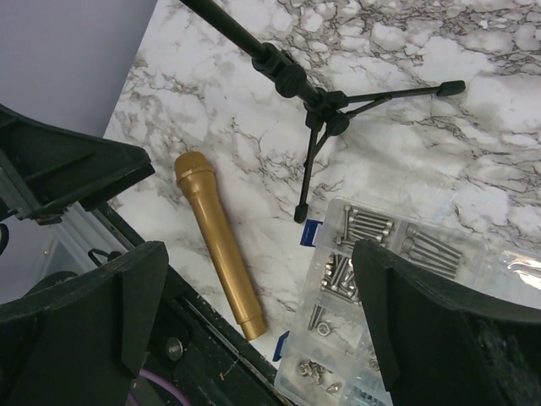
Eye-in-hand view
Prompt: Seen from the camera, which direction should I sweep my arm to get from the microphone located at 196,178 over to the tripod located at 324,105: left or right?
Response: right

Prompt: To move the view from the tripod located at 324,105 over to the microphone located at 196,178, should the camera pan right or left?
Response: left

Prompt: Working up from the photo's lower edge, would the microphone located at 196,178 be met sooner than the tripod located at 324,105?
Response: yes

